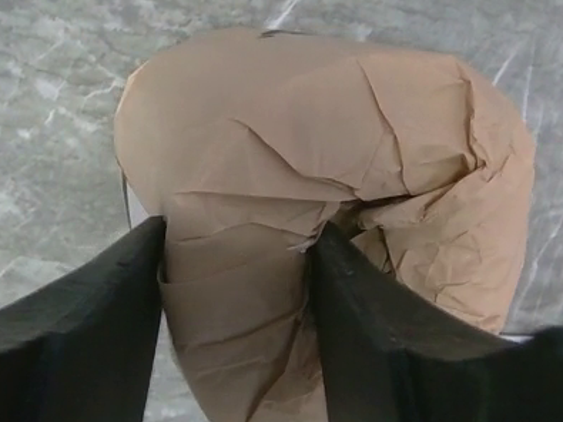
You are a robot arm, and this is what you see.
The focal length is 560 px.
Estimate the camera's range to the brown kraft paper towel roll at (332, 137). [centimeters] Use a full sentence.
Seen from the camera, the brown kraft paper towel roll at (332, 137) lies at a depth of 12.6 centimeters.
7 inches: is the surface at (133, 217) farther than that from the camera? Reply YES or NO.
YES
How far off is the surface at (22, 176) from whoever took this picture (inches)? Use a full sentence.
The camera is separated from the surface at (22, 176) by 8.3 inches.
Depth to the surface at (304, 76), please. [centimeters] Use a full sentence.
Looking through the camera, the surface at (304, 76) is about 12.8 centimeters away.
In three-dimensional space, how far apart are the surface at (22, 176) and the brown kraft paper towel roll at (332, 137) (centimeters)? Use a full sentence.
A straight line from the surface at (22, 176) to the brown kraft paper towel roll at (332, 137) would be 13.9 centimeters long.
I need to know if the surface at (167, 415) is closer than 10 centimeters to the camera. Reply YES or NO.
NO
